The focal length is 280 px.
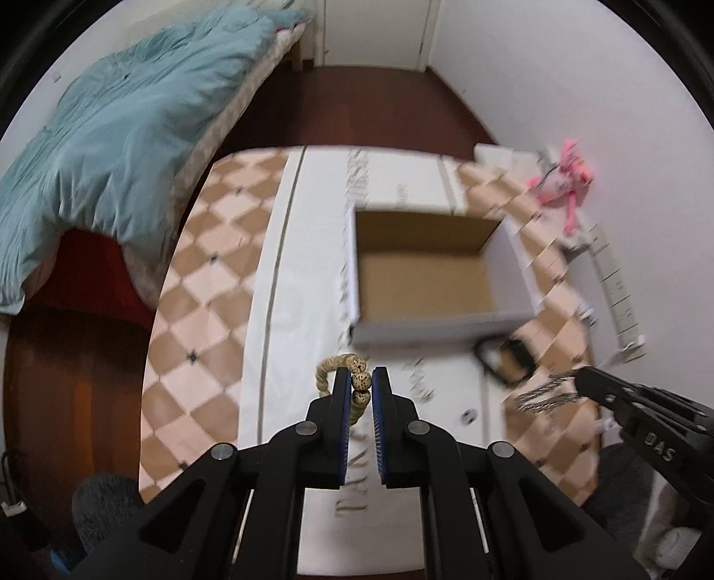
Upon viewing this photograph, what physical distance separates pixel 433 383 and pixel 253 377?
17.9cm

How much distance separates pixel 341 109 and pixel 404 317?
1474 millimetres

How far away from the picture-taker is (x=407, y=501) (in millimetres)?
209

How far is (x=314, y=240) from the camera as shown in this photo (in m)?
0.318

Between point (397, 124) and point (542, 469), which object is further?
point (397, 124)

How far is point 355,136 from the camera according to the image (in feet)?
3.731

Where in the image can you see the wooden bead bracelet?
[359, 380]

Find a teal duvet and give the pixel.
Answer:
[103, 147]

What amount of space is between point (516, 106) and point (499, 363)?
1275 millimetres

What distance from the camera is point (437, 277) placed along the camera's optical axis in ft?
1.008

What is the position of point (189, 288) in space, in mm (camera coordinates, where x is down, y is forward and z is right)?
(-18, 280, -200)

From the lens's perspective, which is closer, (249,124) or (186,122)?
(186,122)

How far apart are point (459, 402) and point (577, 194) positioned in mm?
885

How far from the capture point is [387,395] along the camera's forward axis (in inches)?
3.76

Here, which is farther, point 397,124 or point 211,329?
point 397,124

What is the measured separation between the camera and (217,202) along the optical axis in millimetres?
336

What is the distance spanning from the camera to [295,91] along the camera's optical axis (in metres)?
1.357

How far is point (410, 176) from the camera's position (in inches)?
14.97

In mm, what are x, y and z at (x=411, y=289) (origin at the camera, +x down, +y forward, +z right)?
(-15, 298, 58)

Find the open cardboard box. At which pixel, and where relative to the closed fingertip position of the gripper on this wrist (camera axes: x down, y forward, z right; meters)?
(429,272), offset (-0.071, 0.179, 0.082)
